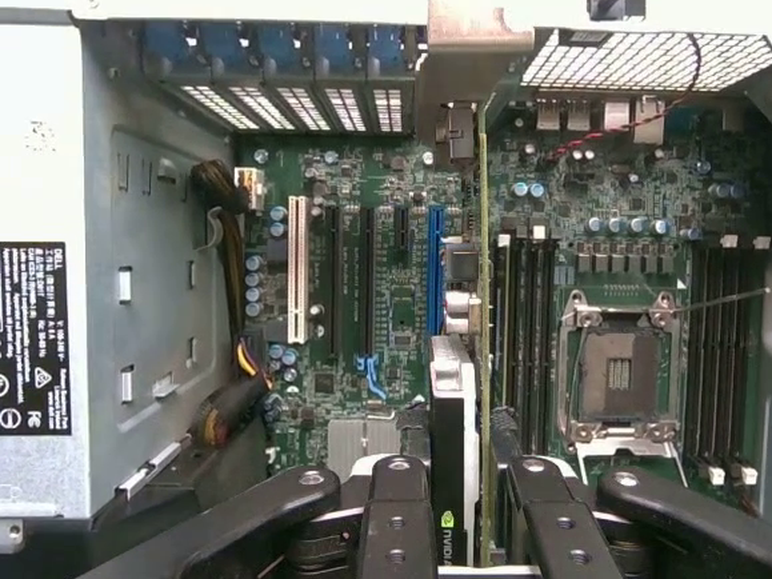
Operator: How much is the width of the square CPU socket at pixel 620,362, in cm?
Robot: 4.7 cm.
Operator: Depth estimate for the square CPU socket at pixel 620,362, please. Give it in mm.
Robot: 325 mm.
